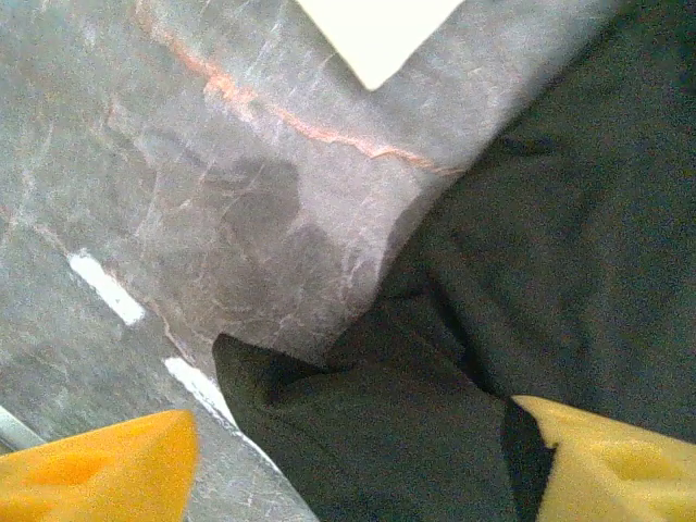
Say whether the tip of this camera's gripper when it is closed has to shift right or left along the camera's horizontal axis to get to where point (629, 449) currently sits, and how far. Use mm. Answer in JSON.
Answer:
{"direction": "right", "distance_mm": 46}

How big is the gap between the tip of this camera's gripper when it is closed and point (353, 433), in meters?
0.05

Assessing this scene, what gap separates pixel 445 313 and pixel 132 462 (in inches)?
4.55

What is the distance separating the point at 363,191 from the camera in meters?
0.15

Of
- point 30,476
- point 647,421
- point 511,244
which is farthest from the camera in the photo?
point 647,421

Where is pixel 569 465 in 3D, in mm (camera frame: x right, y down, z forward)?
(36, 32, 67)

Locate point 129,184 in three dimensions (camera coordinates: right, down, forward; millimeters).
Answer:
(-68, -25, 135)

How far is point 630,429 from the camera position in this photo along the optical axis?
7.4 cm

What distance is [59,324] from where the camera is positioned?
0.14 meters

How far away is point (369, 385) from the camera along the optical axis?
136mm

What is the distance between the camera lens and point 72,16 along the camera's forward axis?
0.12 metres

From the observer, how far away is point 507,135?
0.16 m

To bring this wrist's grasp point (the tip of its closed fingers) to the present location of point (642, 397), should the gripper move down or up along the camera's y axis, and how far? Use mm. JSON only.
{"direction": "down", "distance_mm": 26}

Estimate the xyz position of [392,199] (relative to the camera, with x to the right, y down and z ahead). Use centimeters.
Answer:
(1.8, -2.2, 15.3)

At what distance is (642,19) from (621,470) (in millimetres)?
169

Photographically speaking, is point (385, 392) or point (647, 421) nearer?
point (385, 392)

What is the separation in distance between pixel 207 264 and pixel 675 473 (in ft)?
0.42

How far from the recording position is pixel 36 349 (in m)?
0.14

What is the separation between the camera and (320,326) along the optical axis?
6.10 inches

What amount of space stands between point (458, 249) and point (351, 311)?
0.05 m

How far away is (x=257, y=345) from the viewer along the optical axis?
15.1 cm

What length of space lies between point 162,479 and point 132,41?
0.12m

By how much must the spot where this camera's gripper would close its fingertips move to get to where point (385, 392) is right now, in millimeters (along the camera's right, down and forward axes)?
(13, 7, 44)

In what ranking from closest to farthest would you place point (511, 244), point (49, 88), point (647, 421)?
point (49, 88), point (511, 244), point (647, 421)

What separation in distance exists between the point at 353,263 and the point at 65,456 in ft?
0.34

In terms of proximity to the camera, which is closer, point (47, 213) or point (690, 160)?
point (47, 213)

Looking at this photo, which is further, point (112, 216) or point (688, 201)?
point (688, 201)
